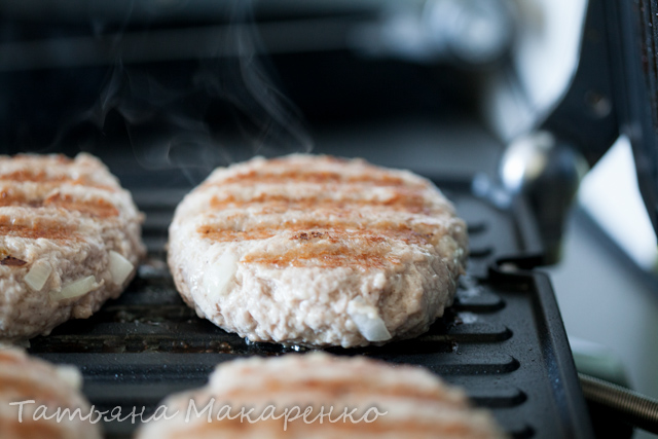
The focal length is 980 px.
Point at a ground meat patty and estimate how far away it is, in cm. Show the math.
Location: (317, 251)
Endpoints: (169, 245), (465, 257)
Apparent size = √((465 − 169)² + (257 − 245)²) = 296 px
Physical size ≈ 9.4 cm
Depth = focal length × physical size / apparent size = 980 × 9.4 / 296 = 31.1 cm
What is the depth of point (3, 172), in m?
0.346
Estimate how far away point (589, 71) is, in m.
0.389
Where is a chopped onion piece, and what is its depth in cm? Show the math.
Location: (220, 275)
Endpoints: (211, 292), (232, 253)
Apparent size = √((232 − 211)² + (292 − 253)²) = 44 px
Physical size ≈ 1.4 cm
Depth = focal length × physical size / apparent size = 980 × 1.4 / 44 = 31.2 cm
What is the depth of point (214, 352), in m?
0.307
